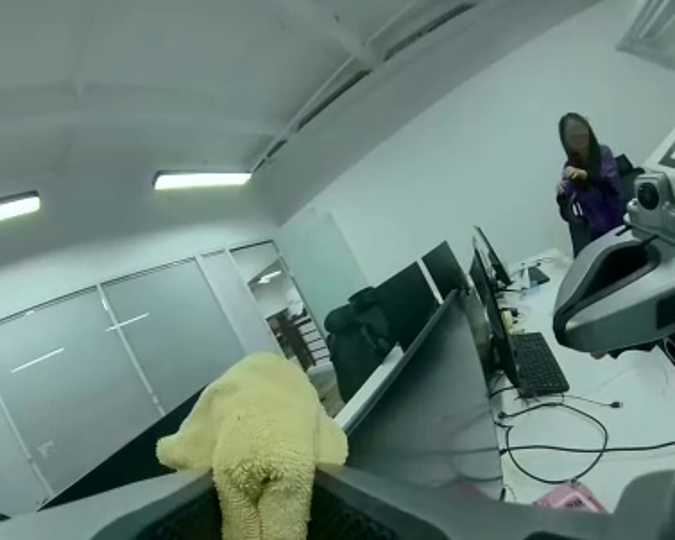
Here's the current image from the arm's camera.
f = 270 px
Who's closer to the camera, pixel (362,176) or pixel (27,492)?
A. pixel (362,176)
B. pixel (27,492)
B. pixel (27,492)

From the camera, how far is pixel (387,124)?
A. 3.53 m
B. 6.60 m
A. 3.53 m

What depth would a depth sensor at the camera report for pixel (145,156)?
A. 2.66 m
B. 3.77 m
A. 2.66 m

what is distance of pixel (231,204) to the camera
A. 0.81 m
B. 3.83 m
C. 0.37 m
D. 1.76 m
B. 3.83 m

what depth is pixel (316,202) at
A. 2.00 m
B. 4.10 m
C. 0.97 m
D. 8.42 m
B. 4.10 m

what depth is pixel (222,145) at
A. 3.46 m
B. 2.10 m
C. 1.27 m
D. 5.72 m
A. 3.46 m

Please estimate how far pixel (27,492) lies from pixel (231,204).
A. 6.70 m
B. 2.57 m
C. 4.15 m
C. 4.15 m

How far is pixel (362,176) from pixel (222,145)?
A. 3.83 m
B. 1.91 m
B. 1.91 m

